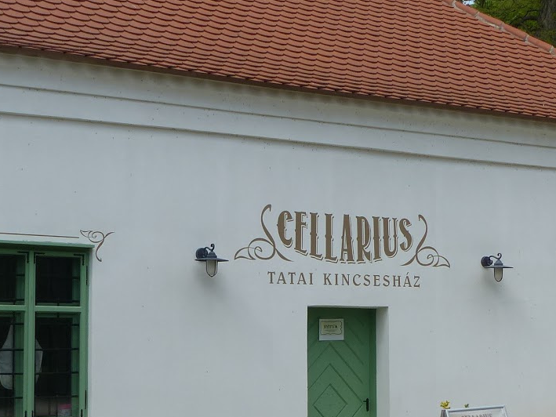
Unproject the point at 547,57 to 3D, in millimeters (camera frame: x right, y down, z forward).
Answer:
(3679, -2047, 14306)

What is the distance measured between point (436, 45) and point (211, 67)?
4.12m

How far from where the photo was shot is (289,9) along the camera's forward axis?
41.9 feet

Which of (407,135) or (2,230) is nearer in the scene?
(2,230)

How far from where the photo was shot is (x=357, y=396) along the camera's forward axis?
11.3 m

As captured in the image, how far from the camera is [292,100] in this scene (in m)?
10.8

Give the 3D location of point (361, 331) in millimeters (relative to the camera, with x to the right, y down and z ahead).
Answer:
(918, 1356, 11314)

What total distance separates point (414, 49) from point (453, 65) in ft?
1.70

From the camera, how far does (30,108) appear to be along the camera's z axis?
9.45 meters

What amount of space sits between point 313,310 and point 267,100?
2282 mm

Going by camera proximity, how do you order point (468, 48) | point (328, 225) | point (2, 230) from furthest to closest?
1. point (468, 48)
2. point (328, 225)
3. point (2, 230)

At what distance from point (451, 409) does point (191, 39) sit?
183 inches

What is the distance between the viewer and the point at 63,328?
955 cm

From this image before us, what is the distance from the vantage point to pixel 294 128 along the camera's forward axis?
1081cm

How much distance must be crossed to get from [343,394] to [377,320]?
90 centimetres

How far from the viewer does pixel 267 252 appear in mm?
10551

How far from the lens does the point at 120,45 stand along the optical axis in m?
10.00

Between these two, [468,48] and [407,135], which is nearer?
[407,135]

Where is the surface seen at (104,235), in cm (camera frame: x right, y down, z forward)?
(-163, 26, 967)

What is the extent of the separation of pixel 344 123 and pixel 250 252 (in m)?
1.80

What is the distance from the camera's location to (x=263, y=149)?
10660mm

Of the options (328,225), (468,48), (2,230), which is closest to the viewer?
(2,230)

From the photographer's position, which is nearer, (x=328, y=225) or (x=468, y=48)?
(x=328, y=225)
